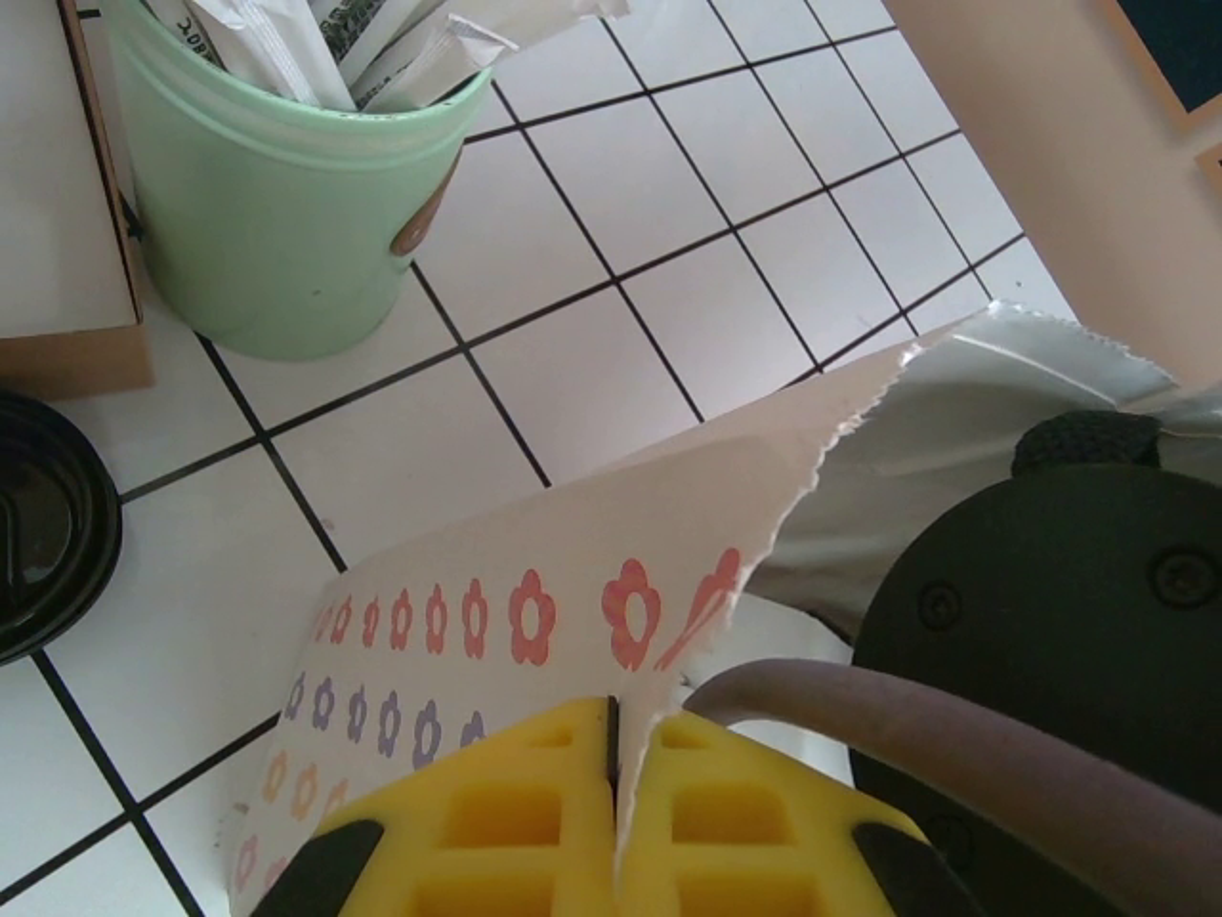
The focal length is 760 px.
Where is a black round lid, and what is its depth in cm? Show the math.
Position in the image: (62, 524)
Edges: (61, 415), (61, 633)
Size in the image = 633 − 415 = 218 px
True size ≈ 7.0 cm
Distance from the camera = focal length × true size / size in the image = 760 × 7.0 / 218 = 24.4 cm
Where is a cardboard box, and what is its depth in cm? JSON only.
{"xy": [52, 358], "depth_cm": 24.6}
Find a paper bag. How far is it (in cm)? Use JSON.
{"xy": [583, 591], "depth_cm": 11.2}
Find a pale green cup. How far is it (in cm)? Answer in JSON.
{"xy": [273, 201], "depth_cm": 21.9}
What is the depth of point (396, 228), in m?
0.26
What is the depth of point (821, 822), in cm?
6.4
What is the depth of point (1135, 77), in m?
0.57
